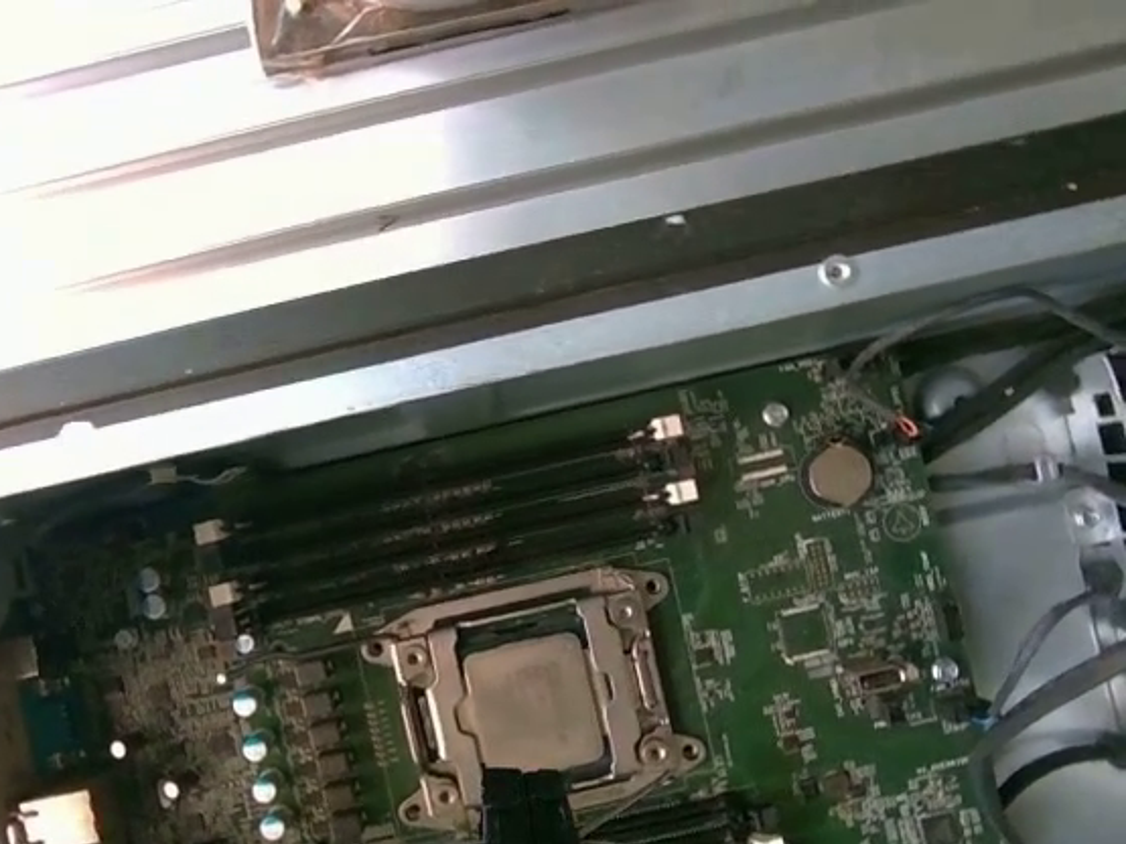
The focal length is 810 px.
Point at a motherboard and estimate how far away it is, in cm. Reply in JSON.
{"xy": [668, 597], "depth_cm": 26.6}
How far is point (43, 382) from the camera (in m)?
0.119
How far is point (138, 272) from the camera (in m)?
0.296
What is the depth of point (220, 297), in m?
0.296
